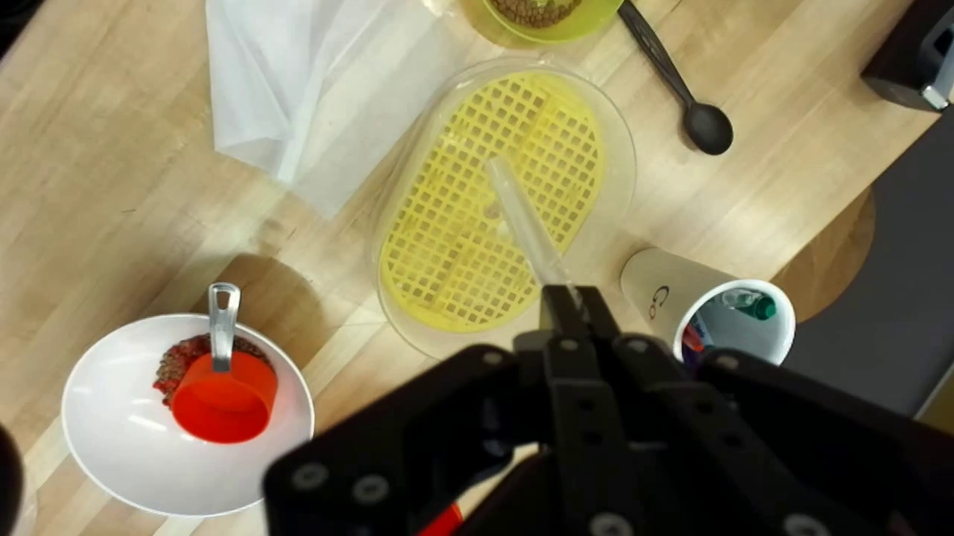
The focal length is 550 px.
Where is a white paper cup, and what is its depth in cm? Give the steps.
Location: (670, 286)
Edges: (623, 290), (792, 342)
Apparent span = sqrt((792 - 623)**2 + (342 - 290)**2) = 177 px
Real span ~ 13.7 cm
Depth = focal length * real span / apparent span = 550 * 13.7 / 177 = 42.6 cm
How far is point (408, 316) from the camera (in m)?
0.465
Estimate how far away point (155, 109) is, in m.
0.409
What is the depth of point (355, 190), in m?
0.449
